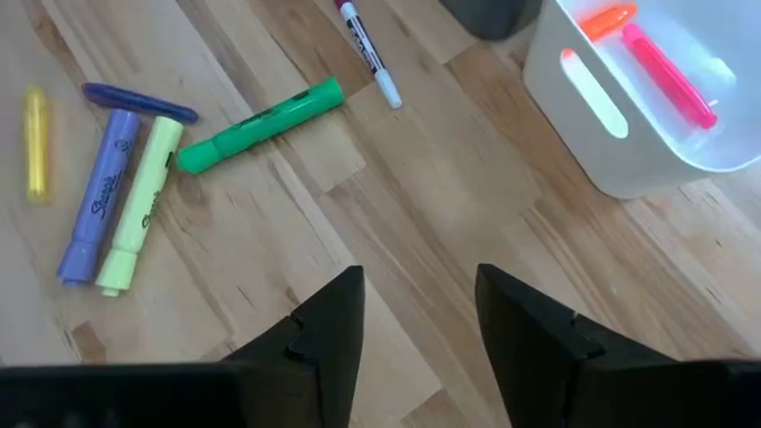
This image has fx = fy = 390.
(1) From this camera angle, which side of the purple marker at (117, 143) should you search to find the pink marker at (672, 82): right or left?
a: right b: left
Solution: a
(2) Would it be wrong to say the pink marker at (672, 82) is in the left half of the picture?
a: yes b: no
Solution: a
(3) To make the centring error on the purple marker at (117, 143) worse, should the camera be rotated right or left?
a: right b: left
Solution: a
